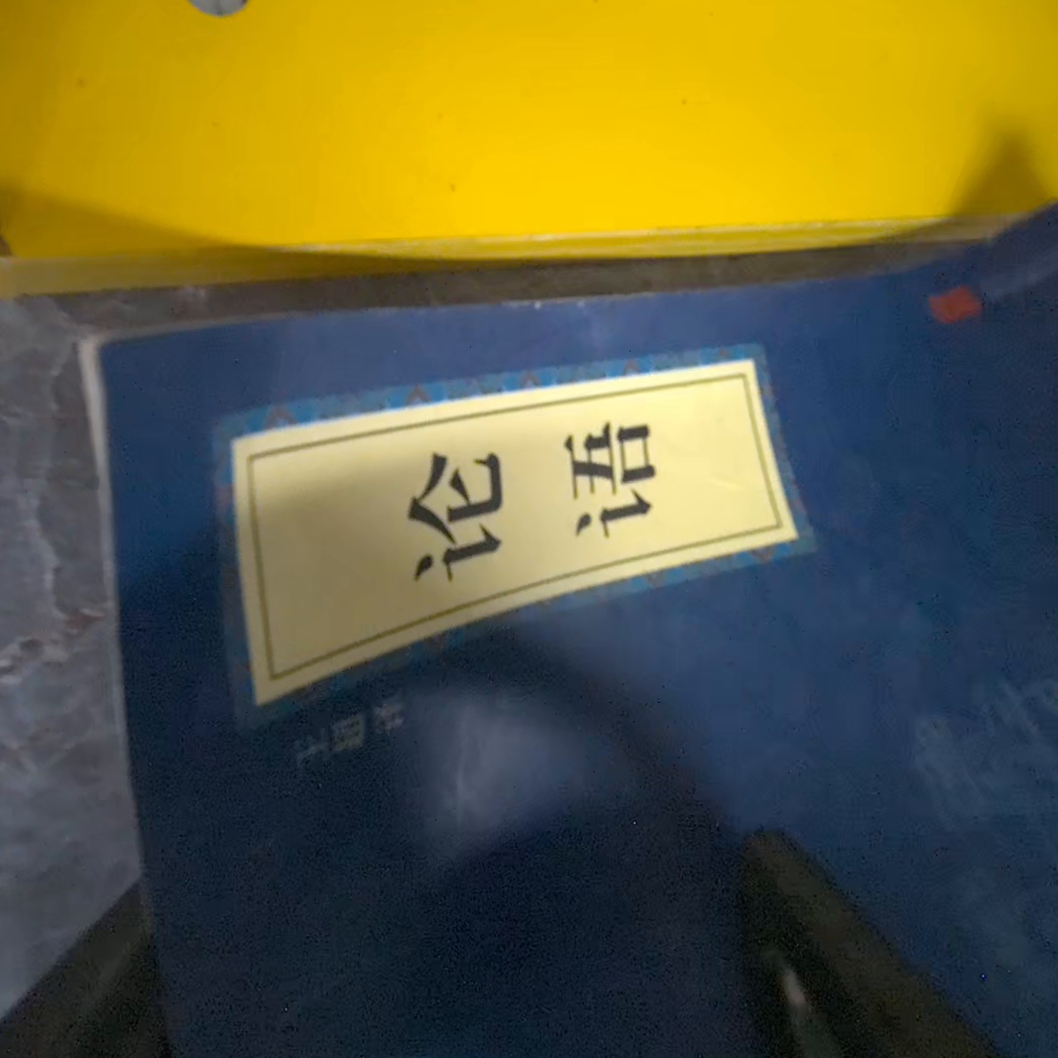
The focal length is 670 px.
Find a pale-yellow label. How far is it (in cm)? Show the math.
Pixel: (432, 516)
Edge pixels: (468, 398), (524, 605)
Size in the image = sqrt((524 - 468)**2 + (605 - 398)**2) = 214 px
Actual size ~ 2.9 cm
Depth = focal length * actual size / size in the image = 670 * 2.9 / 214 = 9.1 cm
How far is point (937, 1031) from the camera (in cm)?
6.1
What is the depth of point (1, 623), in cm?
9.3
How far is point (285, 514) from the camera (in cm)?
8.4
